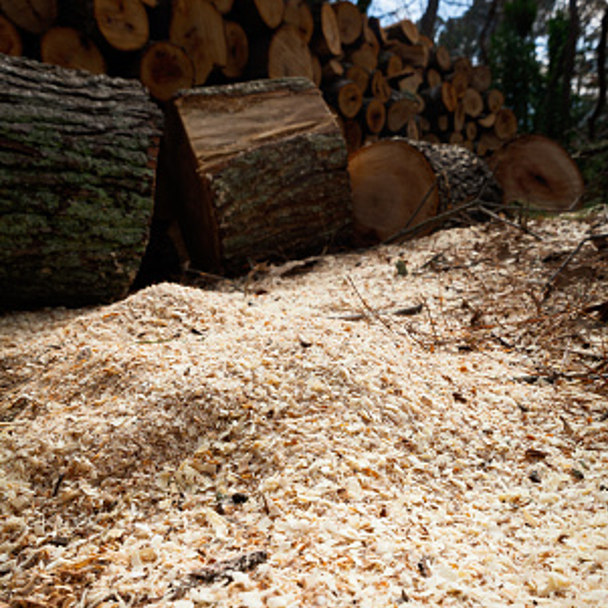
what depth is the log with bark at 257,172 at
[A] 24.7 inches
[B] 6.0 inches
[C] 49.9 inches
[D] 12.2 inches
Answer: [C]
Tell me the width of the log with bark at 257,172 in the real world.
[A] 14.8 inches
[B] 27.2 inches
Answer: [A]
